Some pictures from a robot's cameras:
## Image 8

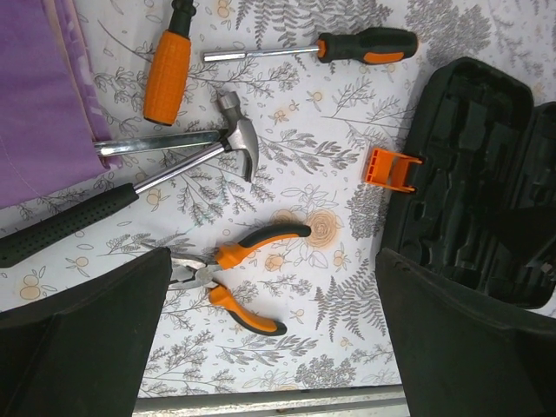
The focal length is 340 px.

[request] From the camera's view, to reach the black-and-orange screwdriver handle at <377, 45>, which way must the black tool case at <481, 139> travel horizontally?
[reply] left
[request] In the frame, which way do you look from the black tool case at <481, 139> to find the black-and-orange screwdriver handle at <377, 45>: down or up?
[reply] up
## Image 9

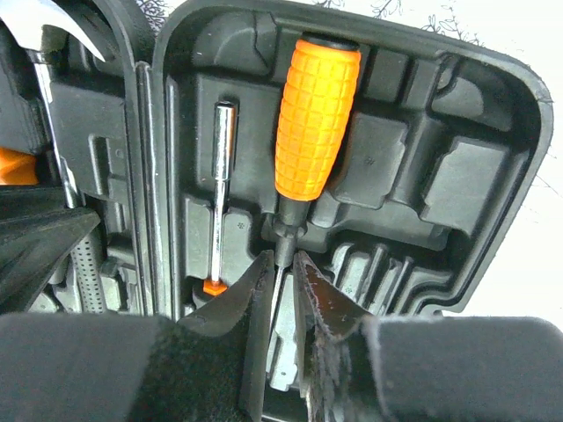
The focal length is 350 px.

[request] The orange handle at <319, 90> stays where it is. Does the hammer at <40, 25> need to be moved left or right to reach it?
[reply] right
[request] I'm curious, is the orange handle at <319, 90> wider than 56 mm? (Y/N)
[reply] N
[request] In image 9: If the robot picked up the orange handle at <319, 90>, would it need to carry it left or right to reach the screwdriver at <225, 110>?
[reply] left
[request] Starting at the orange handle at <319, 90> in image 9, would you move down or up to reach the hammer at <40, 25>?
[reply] up
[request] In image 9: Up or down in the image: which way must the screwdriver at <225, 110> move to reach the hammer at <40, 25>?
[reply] up
